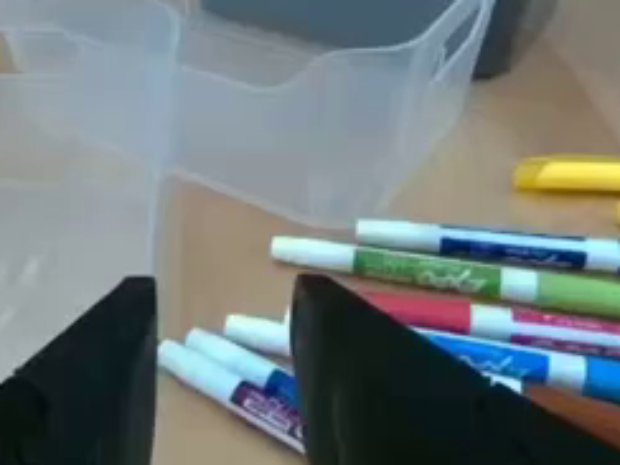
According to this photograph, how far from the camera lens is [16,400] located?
0.068 metres

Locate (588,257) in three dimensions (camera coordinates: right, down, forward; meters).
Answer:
(0.095, 0.008, 0.313)

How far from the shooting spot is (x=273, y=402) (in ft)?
0.820

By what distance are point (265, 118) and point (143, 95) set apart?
0.050m

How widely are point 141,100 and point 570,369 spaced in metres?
0.178

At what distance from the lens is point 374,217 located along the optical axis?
1.083 feet

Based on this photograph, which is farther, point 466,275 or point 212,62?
point 212,62

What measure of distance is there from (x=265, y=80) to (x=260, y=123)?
10.6 cm

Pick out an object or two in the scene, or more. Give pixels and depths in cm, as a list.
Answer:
- markers (527,303): 30.1 cm

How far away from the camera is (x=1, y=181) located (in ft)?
1.089

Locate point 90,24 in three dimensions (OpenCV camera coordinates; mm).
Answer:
(-84, -80, 303)

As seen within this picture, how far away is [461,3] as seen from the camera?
1.038ft

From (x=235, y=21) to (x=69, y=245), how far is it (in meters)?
0.202

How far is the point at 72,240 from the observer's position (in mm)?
307

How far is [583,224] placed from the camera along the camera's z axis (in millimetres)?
337

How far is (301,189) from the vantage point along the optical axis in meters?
0.323

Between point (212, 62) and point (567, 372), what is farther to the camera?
point (212, 62)

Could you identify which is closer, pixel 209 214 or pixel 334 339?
pixel 334 339
